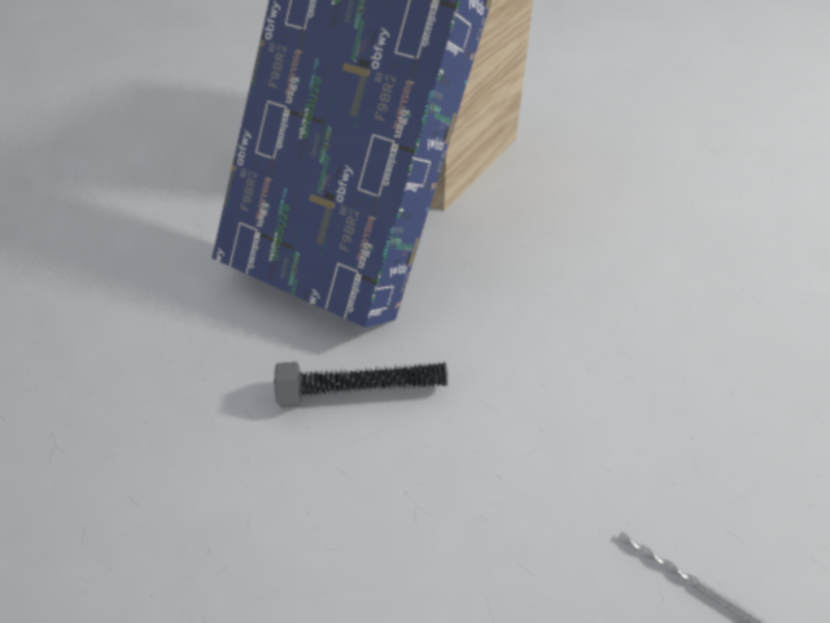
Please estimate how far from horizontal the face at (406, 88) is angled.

about 58 deg

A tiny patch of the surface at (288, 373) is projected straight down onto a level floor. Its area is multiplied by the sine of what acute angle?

about 89 deg

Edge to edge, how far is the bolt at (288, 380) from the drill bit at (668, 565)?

about 9.5cm

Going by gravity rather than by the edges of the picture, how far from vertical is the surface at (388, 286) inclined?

about 0 deg

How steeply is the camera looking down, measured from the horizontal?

about 43 deg

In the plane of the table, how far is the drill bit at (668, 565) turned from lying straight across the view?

about 38 deg

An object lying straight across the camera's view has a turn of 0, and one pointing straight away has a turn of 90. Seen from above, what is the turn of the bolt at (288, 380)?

about 6 deg

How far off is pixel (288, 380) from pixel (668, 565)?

about 16.9cm

